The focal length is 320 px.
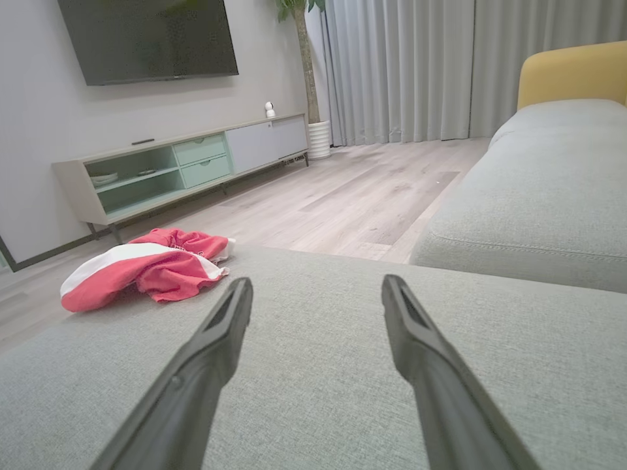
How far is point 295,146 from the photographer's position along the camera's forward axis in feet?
10.08

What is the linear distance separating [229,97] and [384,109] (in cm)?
177.0

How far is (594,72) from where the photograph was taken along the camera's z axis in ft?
6.71

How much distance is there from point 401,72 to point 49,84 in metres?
3.06

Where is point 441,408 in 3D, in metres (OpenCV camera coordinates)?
(0.027, 0.036, 0.065)

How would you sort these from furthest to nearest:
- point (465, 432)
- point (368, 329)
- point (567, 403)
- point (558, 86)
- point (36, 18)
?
point (558, 86), point (36, 18), point (368, 329), point (567, 403), point (465, 432)

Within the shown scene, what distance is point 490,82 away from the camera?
314.1cm

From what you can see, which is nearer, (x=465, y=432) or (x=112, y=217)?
(x=465, y=432)

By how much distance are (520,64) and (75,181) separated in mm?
3598

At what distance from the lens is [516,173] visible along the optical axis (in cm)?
75.7

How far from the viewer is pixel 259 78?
312.7 cm

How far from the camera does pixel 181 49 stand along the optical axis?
93.02 inches

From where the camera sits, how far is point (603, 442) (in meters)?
0.17

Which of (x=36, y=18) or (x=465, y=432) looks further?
(x=36, y=18)

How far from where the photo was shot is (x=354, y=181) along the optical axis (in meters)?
2.43

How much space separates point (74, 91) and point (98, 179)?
563mm

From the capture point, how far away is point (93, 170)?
6.258 feet

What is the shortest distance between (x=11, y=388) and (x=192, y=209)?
2.17 m

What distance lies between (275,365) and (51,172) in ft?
7.36

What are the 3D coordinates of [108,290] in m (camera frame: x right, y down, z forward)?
(-0.265, 0.072, 0.407)

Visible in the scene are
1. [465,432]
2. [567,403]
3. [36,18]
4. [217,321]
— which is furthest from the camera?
[36,18]

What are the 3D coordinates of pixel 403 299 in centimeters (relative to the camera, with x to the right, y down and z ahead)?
(2.7, 1.9, 9.4)

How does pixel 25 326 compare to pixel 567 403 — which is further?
pixel 25 326
